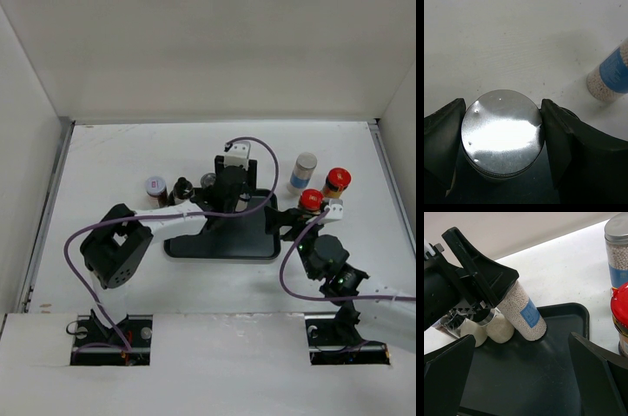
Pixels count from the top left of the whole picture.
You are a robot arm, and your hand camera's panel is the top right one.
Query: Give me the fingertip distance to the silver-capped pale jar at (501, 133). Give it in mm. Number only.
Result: 23
